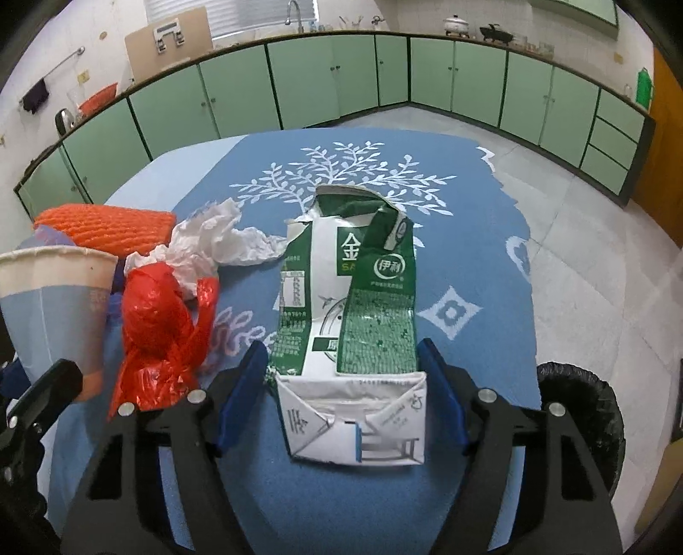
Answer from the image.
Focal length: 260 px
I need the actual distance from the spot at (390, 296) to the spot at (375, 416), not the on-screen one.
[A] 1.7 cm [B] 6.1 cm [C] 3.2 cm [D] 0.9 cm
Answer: B
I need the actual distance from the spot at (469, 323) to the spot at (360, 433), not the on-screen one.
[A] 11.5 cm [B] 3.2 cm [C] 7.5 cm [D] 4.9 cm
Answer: C
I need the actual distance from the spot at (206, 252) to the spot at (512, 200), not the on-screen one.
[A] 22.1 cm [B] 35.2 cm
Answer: A
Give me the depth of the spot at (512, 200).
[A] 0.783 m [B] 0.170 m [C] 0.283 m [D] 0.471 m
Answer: B
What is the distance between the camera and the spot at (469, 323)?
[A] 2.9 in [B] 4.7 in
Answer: B
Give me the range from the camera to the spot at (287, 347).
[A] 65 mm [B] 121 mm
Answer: B
